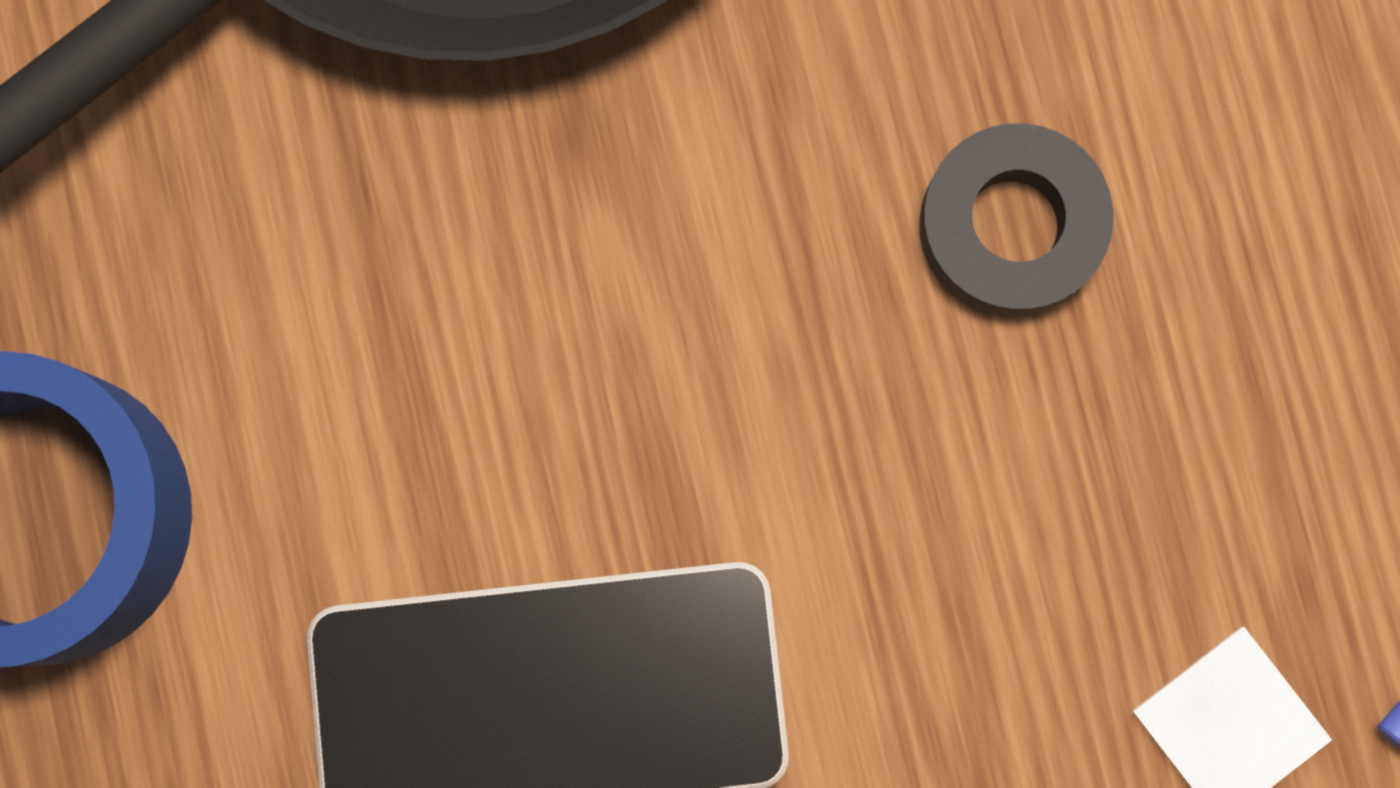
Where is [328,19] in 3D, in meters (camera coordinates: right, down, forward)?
(-0.124, -0.125, 0.692)

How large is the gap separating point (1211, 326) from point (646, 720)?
9.38 inches

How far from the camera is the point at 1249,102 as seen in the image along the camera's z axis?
2.389 feet

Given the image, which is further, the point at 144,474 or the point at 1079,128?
the point at 1079,128

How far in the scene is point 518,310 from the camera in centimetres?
72.2

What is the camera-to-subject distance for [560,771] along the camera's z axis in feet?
2.281

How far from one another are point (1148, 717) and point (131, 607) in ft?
1.120

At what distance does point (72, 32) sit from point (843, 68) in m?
0.262

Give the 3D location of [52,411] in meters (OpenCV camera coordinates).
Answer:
(-0.225, 0.006, 0.719)

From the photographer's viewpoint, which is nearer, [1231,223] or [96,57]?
[96,57]

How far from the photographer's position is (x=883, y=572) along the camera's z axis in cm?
71.0

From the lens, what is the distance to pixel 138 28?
0.683m

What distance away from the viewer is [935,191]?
2.316 ft

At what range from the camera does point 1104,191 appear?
0.706 m

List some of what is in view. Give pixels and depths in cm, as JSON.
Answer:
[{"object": "tile", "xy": [1231, 719], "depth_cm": 70.0}]

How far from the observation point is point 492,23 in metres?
0.722

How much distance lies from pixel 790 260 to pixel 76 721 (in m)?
0.292
